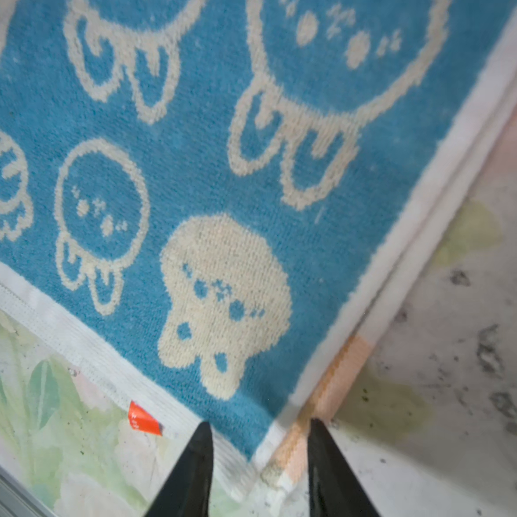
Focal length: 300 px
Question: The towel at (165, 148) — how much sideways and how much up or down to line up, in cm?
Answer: 3.1 to the left; 7.6 up

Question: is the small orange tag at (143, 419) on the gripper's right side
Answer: No.

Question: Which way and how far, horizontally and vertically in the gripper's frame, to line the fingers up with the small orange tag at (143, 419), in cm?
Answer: 5.6 to the left; 4.0 down

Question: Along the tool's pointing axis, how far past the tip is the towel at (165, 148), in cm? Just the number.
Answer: 4.4

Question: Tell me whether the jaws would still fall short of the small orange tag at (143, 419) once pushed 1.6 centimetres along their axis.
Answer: Yes.

